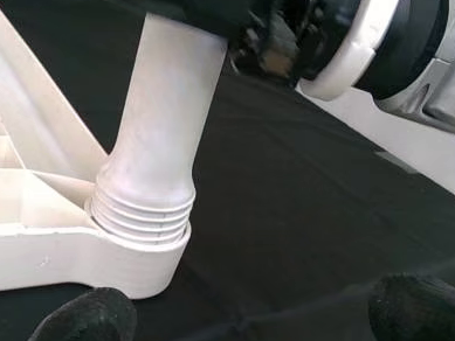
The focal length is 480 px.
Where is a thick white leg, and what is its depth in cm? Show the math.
Pixel: (143, 200)
Endpoints: (121, 123), (197, 142)
Apparent size = sqrt((197 - 121)^2 + (142 - 123)^2) = 78 px
Physical size: about 3.8 cm
Distance = focal length * physical size / apparent size = 480 * 3.8 / 78 = 23.4 cm
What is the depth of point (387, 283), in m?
0.100
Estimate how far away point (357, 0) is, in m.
0.165
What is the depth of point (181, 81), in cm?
20.7
